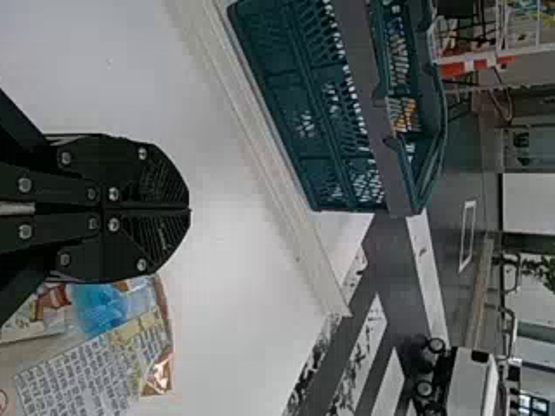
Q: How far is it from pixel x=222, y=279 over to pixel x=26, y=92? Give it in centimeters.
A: 24.7
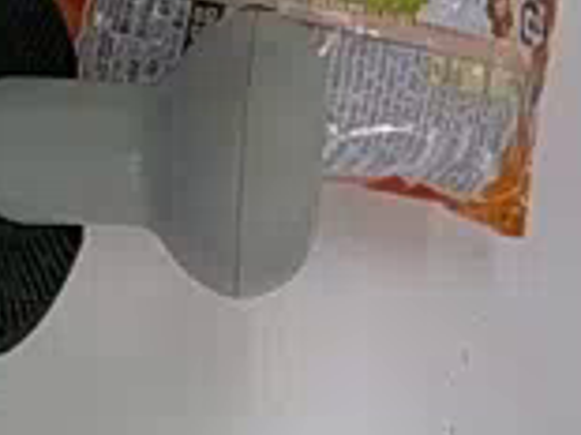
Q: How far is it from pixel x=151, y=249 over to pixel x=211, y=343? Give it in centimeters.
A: 4.8
